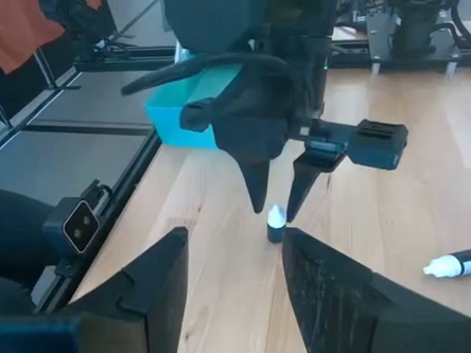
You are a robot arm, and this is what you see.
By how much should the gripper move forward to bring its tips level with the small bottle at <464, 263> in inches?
5.8
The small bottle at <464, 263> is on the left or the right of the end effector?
right
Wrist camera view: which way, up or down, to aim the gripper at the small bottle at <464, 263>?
down
